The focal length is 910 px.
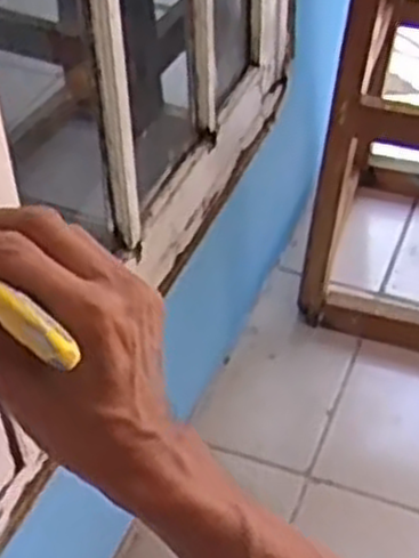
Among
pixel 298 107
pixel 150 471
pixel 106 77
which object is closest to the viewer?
pixel 150 471

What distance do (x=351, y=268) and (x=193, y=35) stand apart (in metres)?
0.765

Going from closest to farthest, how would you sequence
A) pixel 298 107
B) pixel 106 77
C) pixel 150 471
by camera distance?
pixel 150 471 → pixel 106 77 → pixel 298 107

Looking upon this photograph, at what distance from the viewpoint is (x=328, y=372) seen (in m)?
1.181

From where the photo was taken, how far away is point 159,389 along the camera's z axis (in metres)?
0.424

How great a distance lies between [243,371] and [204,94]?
40.0 centimetres

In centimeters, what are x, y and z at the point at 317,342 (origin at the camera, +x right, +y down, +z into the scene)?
(14.6, 8.6, 121.3)

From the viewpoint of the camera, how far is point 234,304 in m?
1.200

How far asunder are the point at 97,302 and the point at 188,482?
0.091m

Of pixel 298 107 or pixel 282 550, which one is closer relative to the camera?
pixel 282 550

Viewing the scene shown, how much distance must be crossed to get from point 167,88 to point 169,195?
0.284 metres

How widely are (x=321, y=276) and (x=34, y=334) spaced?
84.5 centimetres

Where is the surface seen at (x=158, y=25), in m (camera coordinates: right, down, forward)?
(-0.062, -0.309, 1.107)

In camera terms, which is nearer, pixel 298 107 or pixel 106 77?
pixel 106 77

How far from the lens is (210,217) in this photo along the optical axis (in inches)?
41.16

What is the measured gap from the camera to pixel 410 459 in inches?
42.14

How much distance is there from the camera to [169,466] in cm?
40.6

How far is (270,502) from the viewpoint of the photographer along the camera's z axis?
3.451 feet

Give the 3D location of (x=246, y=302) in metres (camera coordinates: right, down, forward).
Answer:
(0.050, 0.032, 1.227)

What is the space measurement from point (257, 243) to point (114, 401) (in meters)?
0.853

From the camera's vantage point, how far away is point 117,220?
81.9cm

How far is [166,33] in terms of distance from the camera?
3.634 feet
